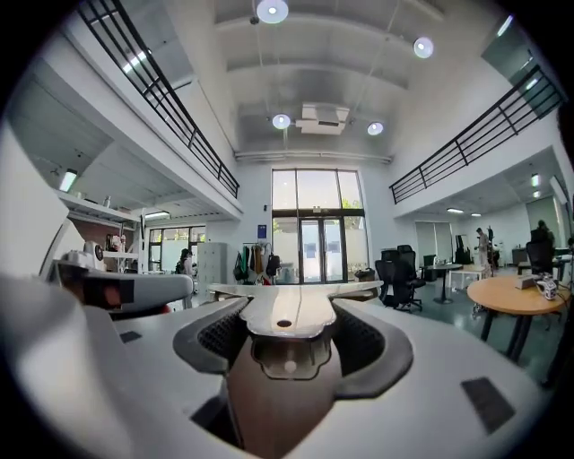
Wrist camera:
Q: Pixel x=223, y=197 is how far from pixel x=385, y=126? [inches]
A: 260.3in.
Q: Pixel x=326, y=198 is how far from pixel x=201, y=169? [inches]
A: 167.1in.
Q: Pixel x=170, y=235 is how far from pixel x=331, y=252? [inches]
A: 255.0in.
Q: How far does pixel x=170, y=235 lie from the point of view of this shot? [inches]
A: 181.4in.
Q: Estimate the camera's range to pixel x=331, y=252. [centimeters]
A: 476.4cm.
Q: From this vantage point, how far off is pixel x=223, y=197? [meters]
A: 3.264m.
